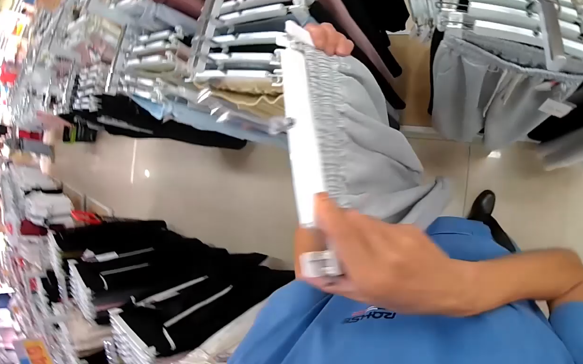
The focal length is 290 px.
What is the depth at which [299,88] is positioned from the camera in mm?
298

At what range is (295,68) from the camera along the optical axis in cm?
30.3

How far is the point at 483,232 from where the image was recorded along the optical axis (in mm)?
448

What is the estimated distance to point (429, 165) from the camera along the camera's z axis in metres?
1.348

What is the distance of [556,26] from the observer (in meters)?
0.185

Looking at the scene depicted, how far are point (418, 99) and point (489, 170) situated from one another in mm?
554

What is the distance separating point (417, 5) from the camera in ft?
2.127

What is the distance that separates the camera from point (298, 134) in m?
0.275

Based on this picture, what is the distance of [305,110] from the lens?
0.292 m

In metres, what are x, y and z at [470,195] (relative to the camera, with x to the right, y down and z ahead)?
(0.918, 0.079, 1.292)

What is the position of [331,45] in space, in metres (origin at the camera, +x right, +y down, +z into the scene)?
(0.047, -0.173, 0.337)

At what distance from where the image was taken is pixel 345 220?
232 millimetres

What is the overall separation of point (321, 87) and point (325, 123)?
0.142 ft

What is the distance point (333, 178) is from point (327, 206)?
67 mm

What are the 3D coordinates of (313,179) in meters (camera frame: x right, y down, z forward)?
(0.020, -0.002, 0.269)

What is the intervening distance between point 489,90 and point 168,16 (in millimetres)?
849

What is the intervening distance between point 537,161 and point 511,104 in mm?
836
